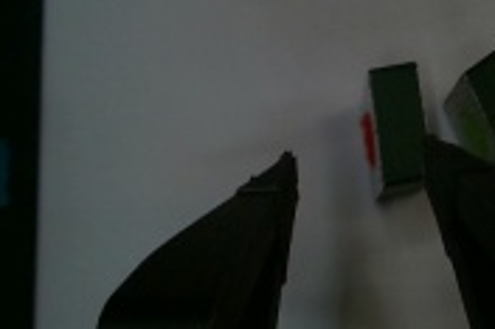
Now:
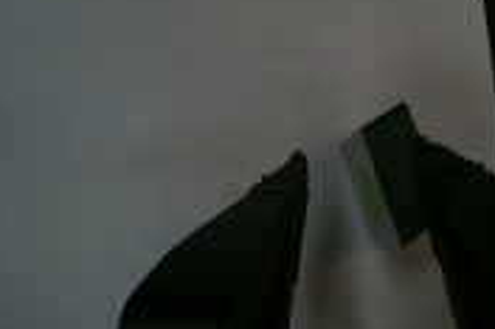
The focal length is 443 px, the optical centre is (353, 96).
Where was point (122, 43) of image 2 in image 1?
[245, 38]
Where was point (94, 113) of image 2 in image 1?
[226, 99]
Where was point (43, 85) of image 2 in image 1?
[185, 80]
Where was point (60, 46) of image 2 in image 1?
[196, 46]
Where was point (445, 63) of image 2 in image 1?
out of view
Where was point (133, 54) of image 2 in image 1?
[255, 46]
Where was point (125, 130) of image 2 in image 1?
[252, 111]
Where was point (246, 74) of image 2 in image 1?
[351, 52]
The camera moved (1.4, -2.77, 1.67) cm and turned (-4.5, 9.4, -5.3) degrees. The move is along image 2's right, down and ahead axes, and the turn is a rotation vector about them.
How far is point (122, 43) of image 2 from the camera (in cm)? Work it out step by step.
Same point in image 1: (245, 38)
Lens distortion: small, but non-square pixels can throw off triangulation
Depth by eye ≈ 18.7 cm
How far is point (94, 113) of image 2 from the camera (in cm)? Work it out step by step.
Same point in image 1: (226, 99)
Lens distortion: small
Without the rotation = (226, 99) rotated by (4.5, -9.4, 5.3) degrees = (144, 47)
Shift in y = 47 − 113 = -66 px
Pixels from centre = 47 − 96 = -49 px
Depth = (focal length × move down − pixels from centre × move ahead) / shift = (443 × (-2.77) − (-49) × 1.67) / (-66) = (-1227.11 − (-81.83)) / (-66) = -1145.28 / (-66) = 17.4 cm
